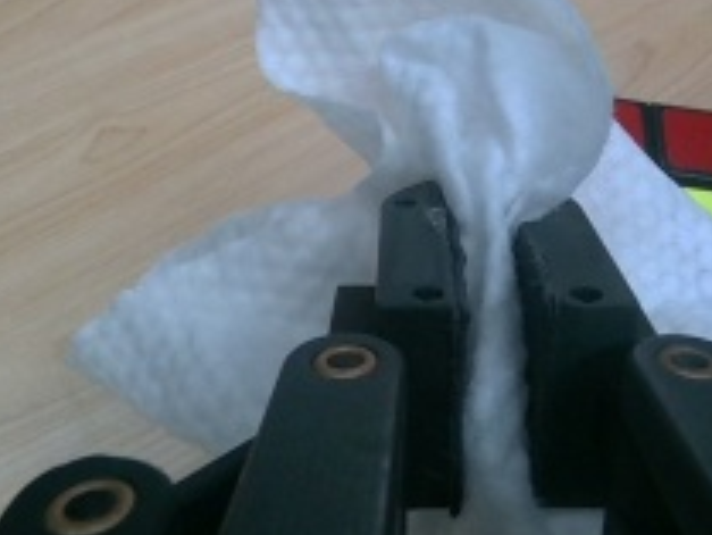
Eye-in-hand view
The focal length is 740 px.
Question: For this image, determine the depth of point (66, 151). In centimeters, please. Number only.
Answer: 23.6

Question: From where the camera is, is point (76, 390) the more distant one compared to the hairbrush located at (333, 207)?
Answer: not found

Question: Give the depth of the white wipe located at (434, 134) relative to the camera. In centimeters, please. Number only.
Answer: 10.0

